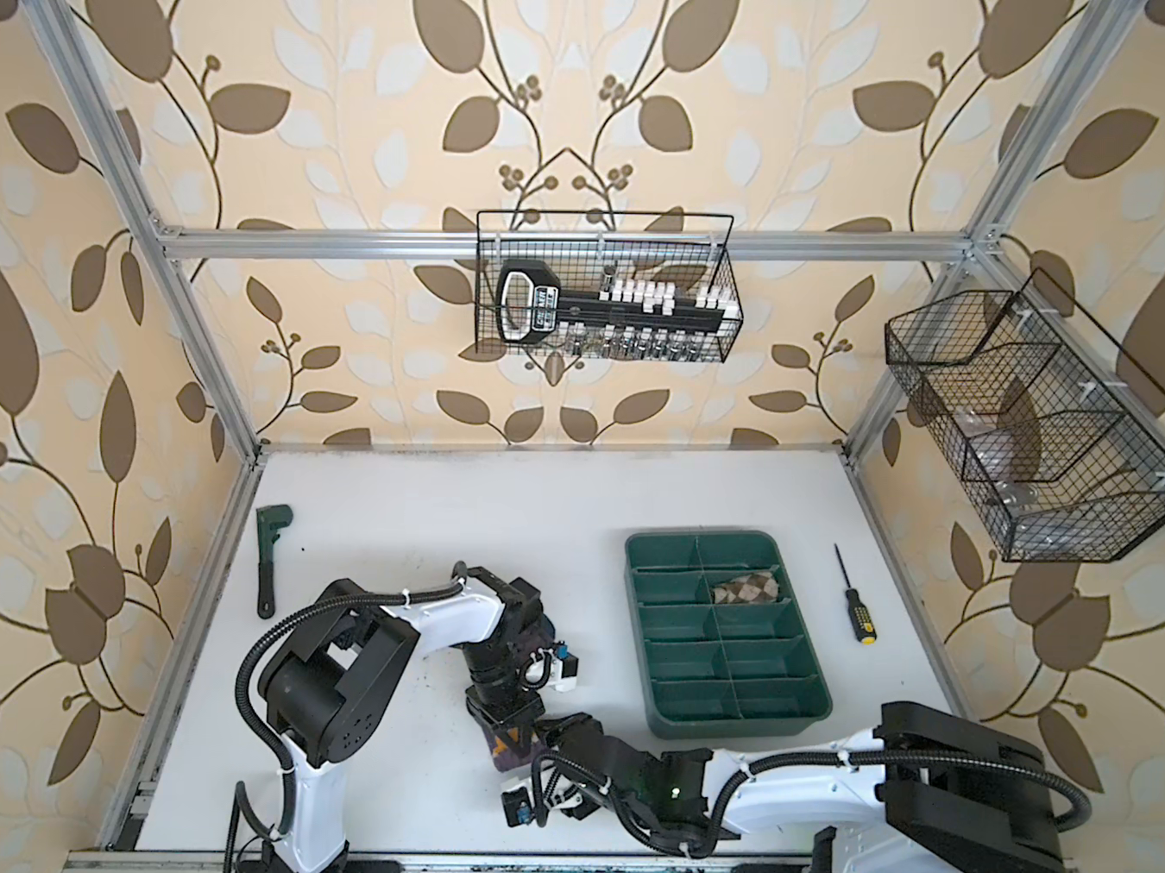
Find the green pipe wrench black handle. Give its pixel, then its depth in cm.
(271, 518), 110.5 cm
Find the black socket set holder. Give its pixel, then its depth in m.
(622, 319), 0.844 m
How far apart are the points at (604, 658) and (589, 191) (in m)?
0.677
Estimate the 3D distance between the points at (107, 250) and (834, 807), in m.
1.052
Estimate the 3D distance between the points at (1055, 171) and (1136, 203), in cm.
14.1
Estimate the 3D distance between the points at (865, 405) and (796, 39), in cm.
64.1
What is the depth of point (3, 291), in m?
0.688
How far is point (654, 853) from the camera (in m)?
0.625
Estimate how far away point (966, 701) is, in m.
0.953
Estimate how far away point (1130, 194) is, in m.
0.715
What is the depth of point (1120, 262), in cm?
71.7
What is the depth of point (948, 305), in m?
0.836
